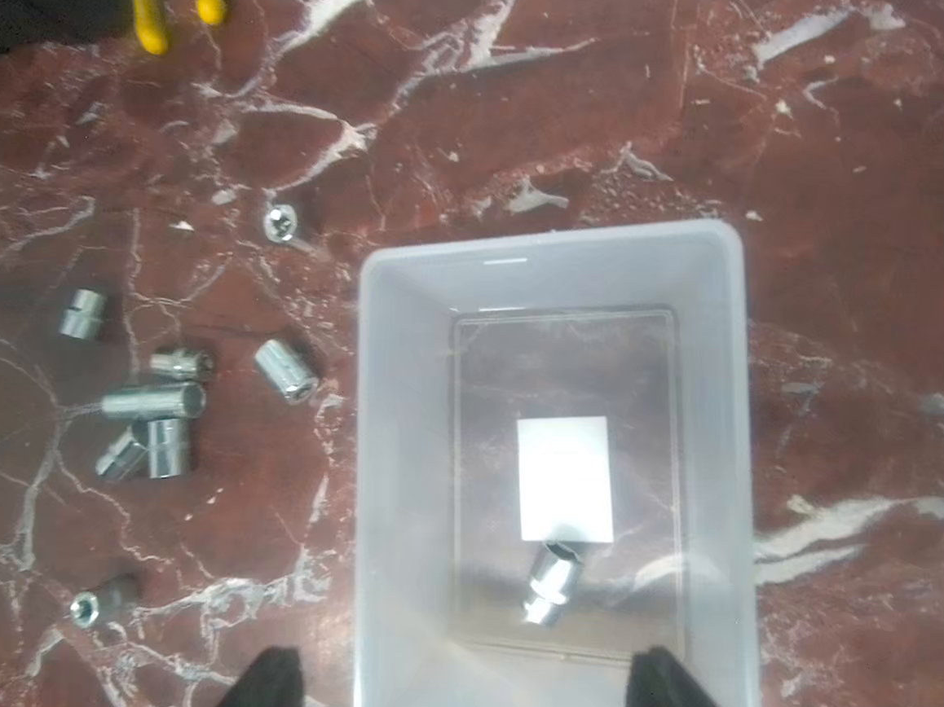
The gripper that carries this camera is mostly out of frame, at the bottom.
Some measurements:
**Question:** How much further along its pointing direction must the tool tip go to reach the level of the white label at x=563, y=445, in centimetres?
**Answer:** 12.2 cm.

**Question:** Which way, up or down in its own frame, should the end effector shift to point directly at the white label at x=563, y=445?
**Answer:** Down.

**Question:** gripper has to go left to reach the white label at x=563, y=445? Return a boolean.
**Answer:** False

